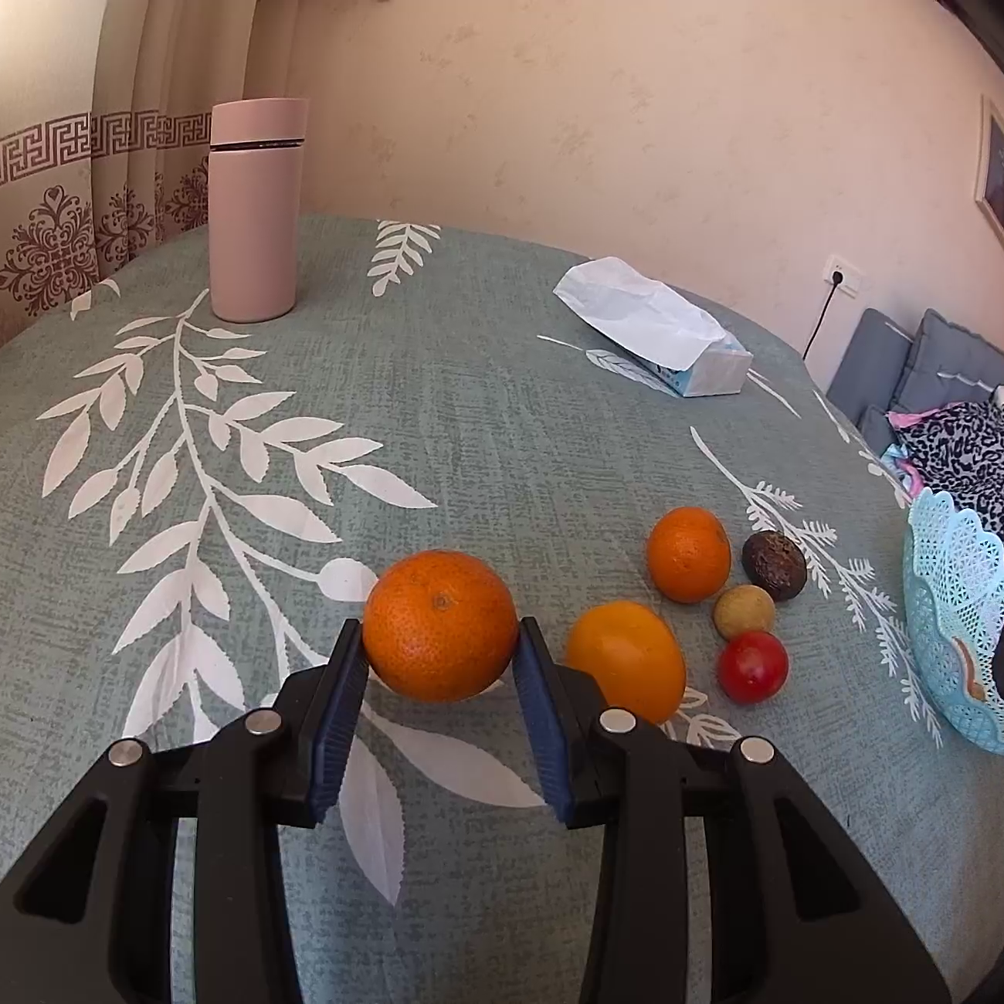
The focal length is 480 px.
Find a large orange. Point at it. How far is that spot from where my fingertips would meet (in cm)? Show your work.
Where the fingertips would meet: at (438, 634), depth ≈ 13.1 cm
Large orange: at (439, 624), depth ≈ 10.3 cm
Forward = object depth - fingertip depth = 10.3 - 13.1 = -2.8 cm
Right of the fingertips ≈ 0.0 cm
Down from the fingertips ≈ -1.0 cm
Straight-line distance = sqrt(forward^2 + right^2 + down^2) = sqrt((-2.8)^2 + 0.0^2 + (-1.0)^2) = 3.0 cm
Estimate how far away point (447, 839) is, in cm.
10.7
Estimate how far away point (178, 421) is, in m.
0.205
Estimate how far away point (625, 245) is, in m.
0.920
